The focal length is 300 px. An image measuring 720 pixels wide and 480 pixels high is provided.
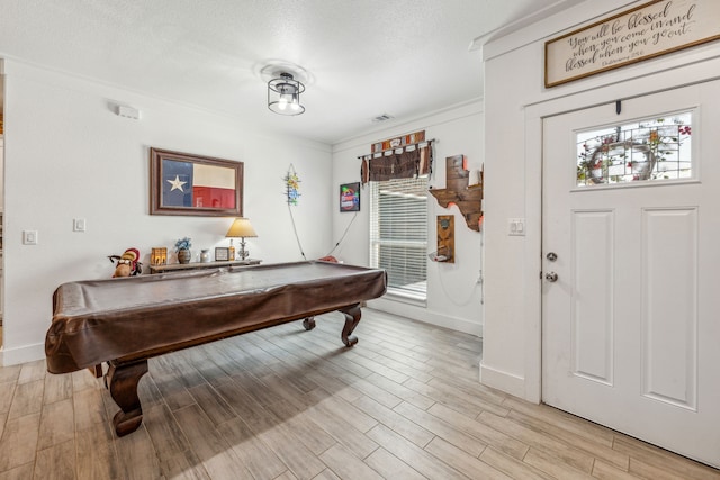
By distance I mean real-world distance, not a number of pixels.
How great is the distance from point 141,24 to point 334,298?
2469 mm

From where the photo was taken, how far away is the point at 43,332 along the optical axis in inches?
111

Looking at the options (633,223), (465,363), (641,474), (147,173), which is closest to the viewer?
(641,474)

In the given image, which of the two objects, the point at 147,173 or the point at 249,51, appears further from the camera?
the point at 147,173

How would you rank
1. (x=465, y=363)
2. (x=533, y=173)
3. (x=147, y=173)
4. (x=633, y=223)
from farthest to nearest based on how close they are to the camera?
(x=147, y=173), (x=465, y=363), (x=533, y=173), (x=633, y=223)

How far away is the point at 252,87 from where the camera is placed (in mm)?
3129

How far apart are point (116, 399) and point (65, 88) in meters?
2.98

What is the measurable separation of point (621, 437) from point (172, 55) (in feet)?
13.8

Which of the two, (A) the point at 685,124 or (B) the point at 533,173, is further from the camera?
(B) the point at 533,173

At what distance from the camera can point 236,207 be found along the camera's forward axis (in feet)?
13.4

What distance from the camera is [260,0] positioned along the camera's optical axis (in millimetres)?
1950

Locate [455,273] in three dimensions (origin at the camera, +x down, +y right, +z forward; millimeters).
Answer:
(406, 1143, 3645)

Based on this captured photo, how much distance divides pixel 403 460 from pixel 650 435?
1.42 meters

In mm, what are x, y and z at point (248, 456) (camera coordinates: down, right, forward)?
(1159, -597, 1617)

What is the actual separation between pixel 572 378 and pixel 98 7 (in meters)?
3.99

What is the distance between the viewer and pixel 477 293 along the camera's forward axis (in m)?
3.44

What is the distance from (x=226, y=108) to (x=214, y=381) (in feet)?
10.1

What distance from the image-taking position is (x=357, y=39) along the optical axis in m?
2.35

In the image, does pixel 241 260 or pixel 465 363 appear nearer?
pixel 465 363

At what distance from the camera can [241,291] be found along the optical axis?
6.31 ft

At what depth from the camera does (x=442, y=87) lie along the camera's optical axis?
315 cm

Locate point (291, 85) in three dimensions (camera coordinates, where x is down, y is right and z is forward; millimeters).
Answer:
(-1502, -663, 2953)

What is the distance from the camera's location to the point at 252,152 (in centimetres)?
426
